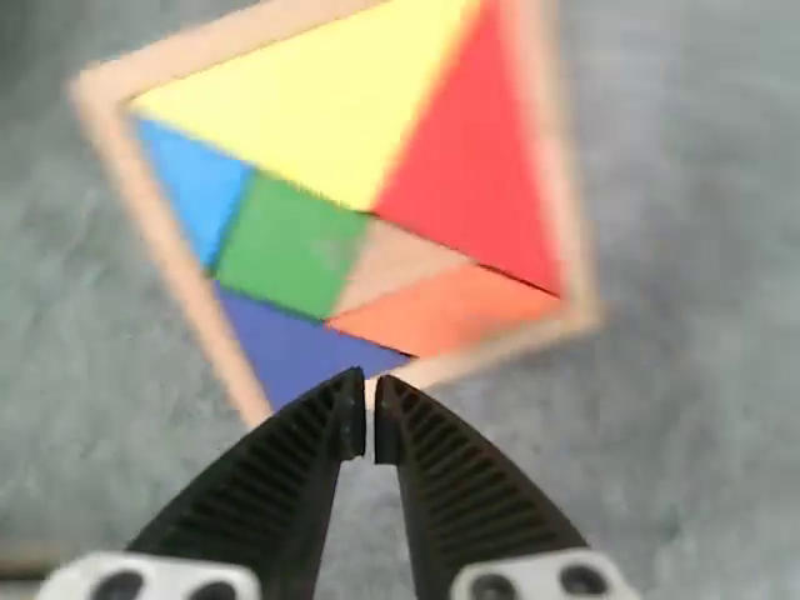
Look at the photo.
Compared to the red triangle near (463, 190), is the green square more to the left or to the right in this photo? left
Is the 2.3 centimetres finger gap too small to fit the green square? yes
Left or right: which way does the red triangle near (463, 190) travel to reach the blue triangle near (204, 181) in this shot? left
the spot where the red triangle near (463, 190) is: what camera-relative move (left/right, up/down, forward/back) gets the yellow triangle near (318, 106) there? 4.1 centimetres to the right, 2.2 centimetres down, 0.7 centimetres forward
For reaching the yellow triangle near (318, 106), does the green square go up or down in the picture? up
